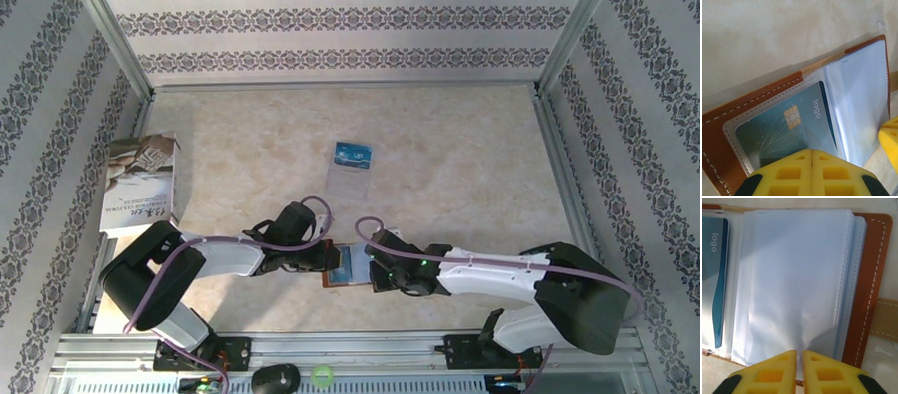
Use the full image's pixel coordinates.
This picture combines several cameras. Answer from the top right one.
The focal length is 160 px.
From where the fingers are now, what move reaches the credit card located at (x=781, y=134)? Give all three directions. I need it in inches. left 0.6; up 0.8; back 0.2
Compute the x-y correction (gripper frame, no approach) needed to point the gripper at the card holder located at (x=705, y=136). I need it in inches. left 1.6; up 1.3
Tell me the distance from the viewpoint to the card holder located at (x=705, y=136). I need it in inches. 2.4
